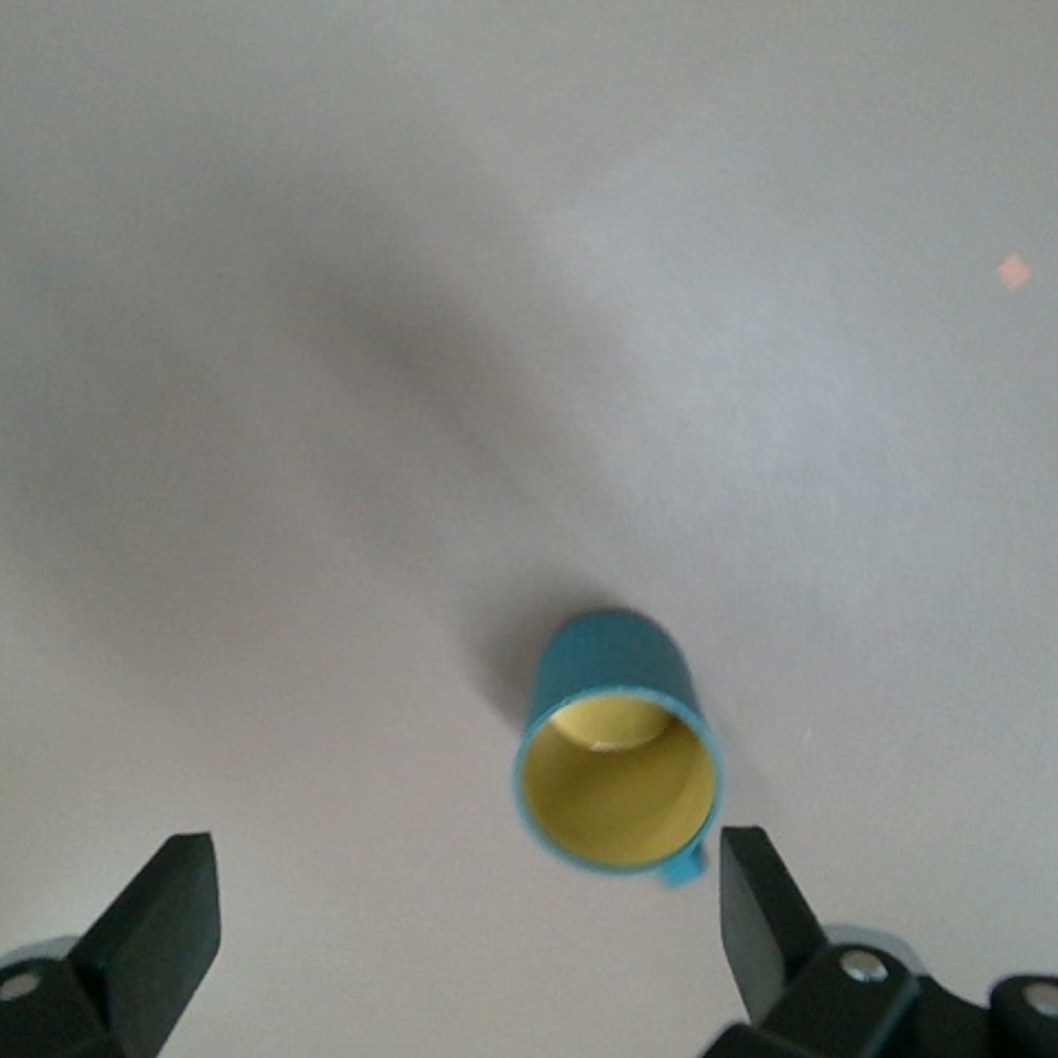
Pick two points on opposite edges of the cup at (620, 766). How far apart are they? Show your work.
Physical span ≈ 10.9 cm
Endpoints: (596, 868), (655, 624)
Span in the image = √((655 - 596)² + (868 - 624)²) = 251 px
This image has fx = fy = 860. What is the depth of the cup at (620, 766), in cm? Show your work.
Depth = focal length × physical span / span in the image = 860 × 10.9 / 251 = 37.3 cm
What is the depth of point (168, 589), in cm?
41.9
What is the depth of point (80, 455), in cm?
40.5
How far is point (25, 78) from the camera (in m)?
0.364
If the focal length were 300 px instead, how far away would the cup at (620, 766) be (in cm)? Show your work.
Depth = focal length × physical span / span in the image = 300 × 10.9 / 251 = 13.0 cm
